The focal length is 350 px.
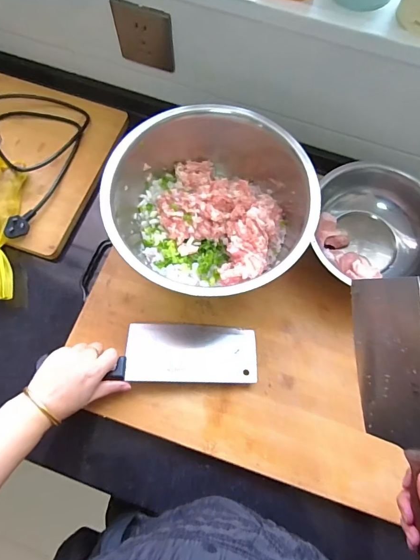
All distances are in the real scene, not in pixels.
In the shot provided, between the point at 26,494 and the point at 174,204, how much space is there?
21.65 inches

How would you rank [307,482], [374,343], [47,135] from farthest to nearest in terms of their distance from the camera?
[47,135]
[307,482]
[374,343]

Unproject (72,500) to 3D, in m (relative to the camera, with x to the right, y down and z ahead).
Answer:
(-0.251, 0.405, 0.657)

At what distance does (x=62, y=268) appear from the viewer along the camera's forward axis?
1.841 feet

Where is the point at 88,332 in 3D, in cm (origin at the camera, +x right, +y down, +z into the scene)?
(-17.4, 7.5, 51.3)

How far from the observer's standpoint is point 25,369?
51.0 centimetres

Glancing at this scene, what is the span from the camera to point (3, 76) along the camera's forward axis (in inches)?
26.99

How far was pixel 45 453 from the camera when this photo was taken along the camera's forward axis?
18.73 inches

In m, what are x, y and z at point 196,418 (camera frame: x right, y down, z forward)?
(-0.017, 0.185, 0.472)

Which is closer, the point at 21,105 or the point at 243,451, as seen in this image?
the point at 243,451

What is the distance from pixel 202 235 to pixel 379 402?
304 millimetres

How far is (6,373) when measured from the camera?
513 millimetres

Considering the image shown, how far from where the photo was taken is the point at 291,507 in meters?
0.64

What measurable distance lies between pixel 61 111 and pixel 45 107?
3.0 cm

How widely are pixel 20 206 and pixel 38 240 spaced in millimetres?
66

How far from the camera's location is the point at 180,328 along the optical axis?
1.662 feet

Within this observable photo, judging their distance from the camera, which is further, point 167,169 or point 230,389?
point 167,169

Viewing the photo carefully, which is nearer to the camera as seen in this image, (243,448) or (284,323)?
(243,448)

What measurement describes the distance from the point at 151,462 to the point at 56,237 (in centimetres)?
35.6

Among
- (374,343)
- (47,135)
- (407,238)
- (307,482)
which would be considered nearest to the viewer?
(374,343)

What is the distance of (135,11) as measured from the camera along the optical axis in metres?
0.48

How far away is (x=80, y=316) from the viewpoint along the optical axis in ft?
1.70

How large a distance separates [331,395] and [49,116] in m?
0.65
